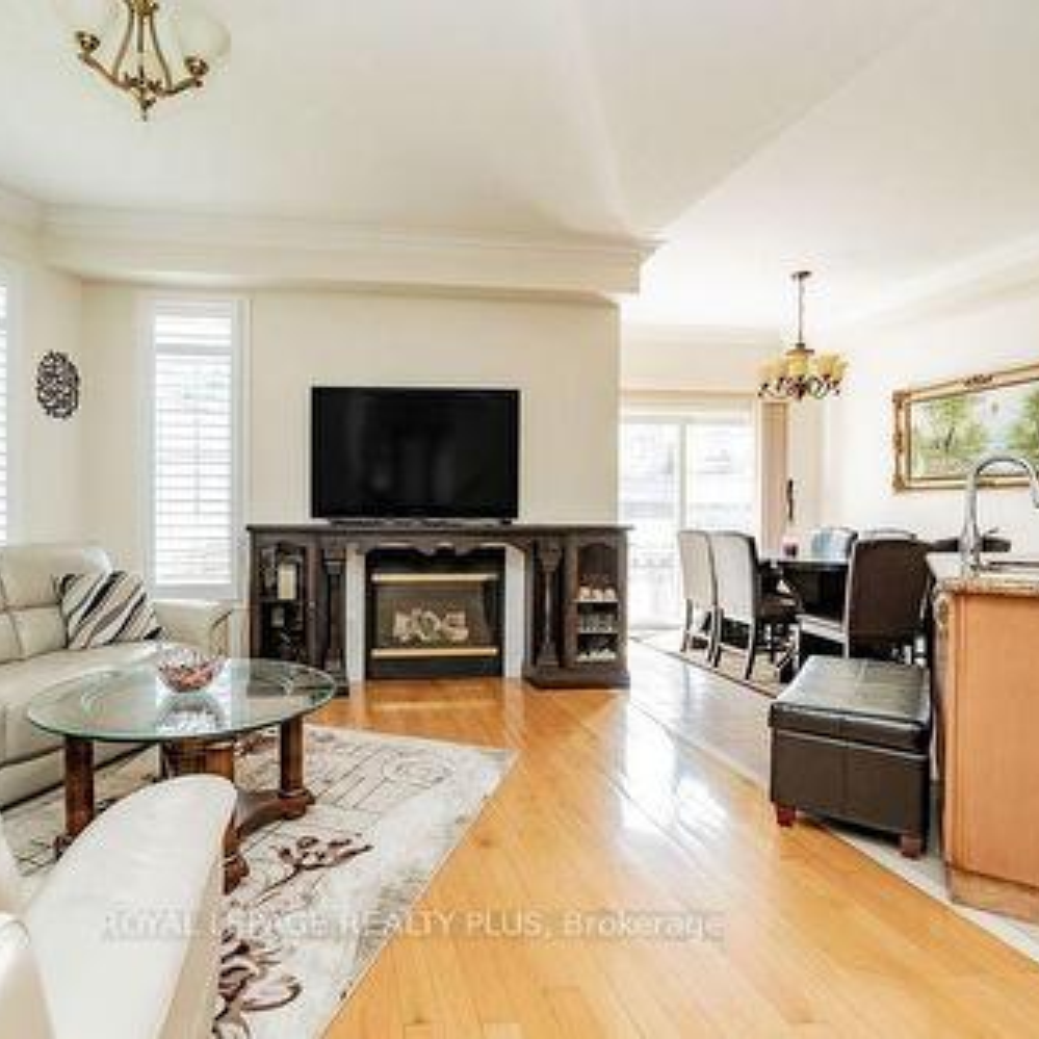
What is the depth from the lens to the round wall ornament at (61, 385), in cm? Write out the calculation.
Edge pixels: (59, 350), (56, 419)
True size parallel to the image plane ≈ 40.2 cm
Size in pixels = sqrt((59 - 56)^2 + (419 - 350)^2) = 69 px
Focal length ≈ 740 px
Depth = focal length * true size / size in pixels = 740 * 40.2 / 69 = 431.1 cm
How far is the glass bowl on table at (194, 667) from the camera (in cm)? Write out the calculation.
Edge pixels: (155, 666), (223, 666)
True size parallel to the image plane ≈ 23.0 cm
Size in pixels = 223 - 155 = 68 px
Depth = focal length * true size / size in pixels = 740 * 23.0 / 68 = 250.3 cm
